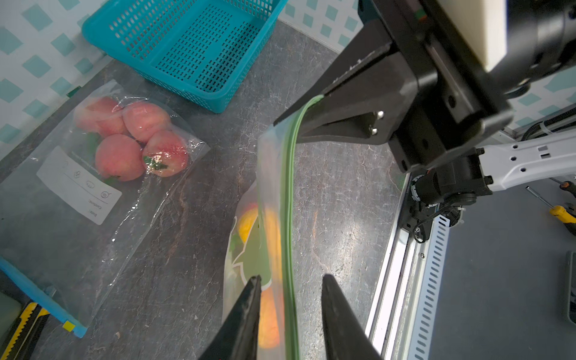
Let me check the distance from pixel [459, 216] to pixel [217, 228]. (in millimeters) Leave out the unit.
541
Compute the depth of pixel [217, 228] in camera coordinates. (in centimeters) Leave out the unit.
37.7
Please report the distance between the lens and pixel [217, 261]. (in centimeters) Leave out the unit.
36.1
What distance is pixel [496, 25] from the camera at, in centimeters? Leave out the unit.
8.4
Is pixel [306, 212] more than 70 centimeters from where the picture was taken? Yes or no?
No.
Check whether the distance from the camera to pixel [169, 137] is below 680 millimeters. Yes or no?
Yes.
